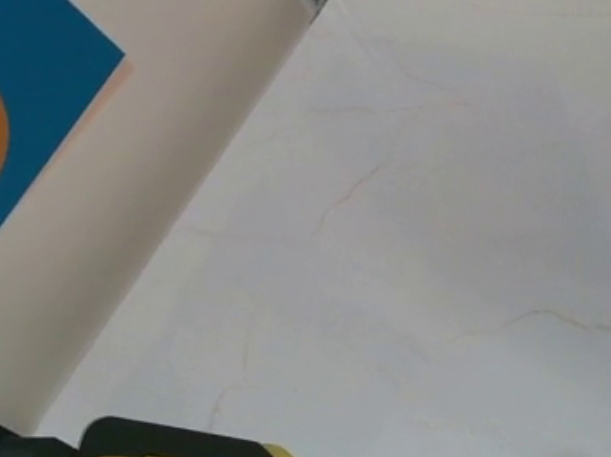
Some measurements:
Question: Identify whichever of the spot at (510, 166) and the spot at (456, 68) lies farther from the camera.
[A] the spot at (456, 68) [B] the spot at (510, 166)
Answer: A

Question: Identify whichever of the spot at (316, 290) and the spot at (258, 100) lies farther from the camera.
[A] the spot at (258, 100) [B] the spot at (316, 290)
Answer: A

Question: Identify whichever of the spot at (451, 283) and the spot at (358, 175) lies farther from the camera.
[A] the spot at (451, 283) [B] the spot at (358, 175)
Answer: B

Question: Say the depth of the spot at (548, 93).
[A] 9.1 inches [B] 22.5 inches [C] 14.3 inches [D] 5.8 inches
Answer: B

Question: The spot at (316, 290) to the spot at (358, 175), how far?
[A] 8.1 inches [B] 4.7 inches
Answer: B

